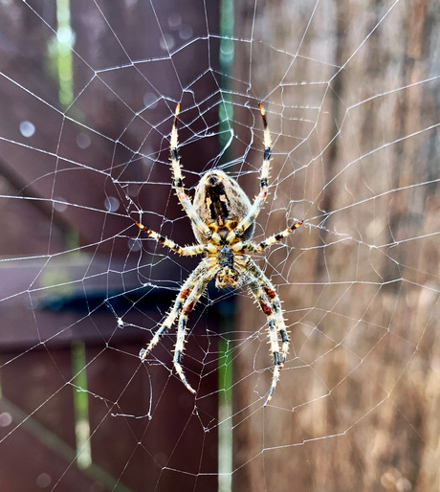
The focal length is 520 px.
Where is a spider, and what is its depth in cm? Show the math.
Pixel: (222, 253)
Edges: (179, 103), (265, 405)
Apparent size = √((265 - 179)² + (405 - 103)²) = 314 px
Physical size ≈ 4.6 cm
Depth = focal length × physical size / apparent size = 520 × 4.6 / 314 = 7.6 cm
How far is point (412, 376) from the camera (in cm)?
6.1
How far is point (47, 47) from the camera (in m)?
0.079
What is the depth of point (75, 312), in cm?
8.2
